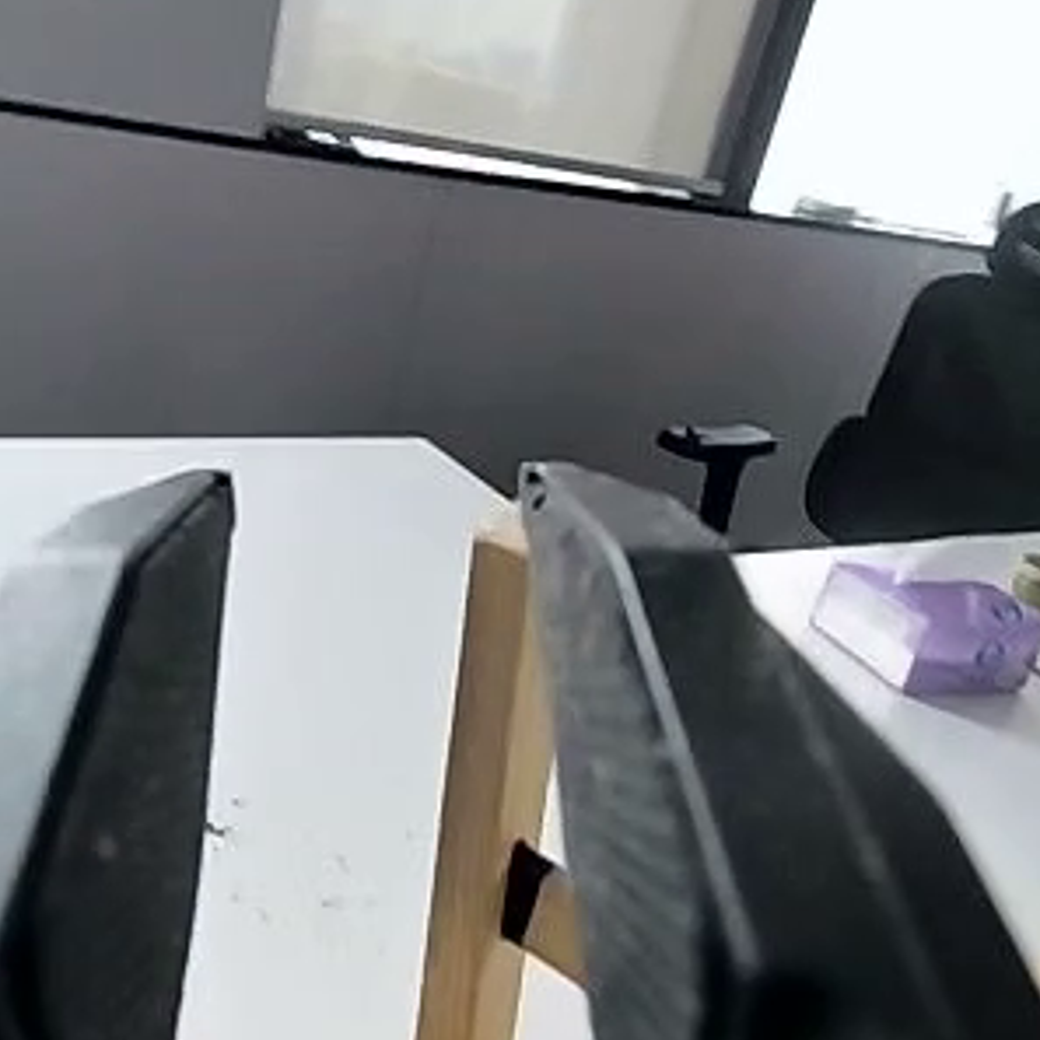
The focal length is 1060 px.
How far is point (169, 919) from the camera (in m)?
0.08
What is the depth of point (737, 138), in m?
2.03
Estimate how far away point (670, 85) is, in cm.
192.3
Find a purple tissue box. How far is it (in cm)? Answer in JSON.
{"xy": [929, 635], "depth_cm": 73.1}
